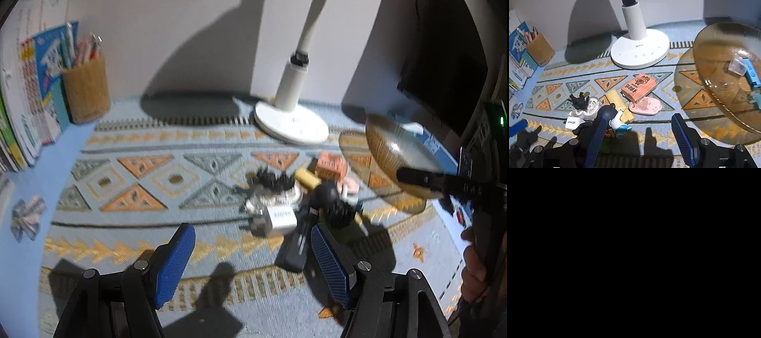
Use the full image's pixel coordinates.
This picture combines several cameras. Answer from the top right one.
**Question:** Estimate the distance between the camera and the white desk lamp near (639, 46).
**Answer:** ~31.9 cm.

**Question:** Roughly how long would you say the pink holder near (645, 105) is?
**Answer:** ~5.9 cm.

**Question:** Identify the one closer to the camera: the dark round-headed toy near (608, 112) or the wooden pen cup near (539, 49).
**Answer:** The dark round-headed toy.

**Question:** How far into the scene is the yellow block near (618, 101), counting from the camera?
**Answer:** ~23.7 cm.

